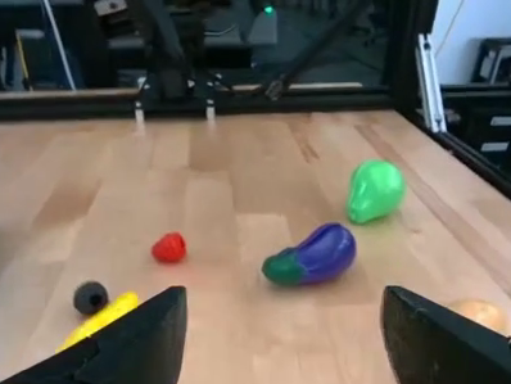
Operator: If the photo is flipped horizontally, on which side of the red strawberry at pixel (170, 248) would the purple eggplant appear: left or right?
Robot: left
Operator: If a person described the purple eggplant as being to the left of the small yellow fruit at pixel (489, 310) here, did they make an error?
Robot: no
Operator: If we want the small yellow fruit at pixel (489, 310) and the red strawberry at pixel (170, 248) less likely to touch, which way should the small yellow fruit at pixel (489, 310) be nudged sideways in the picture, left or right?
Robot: right
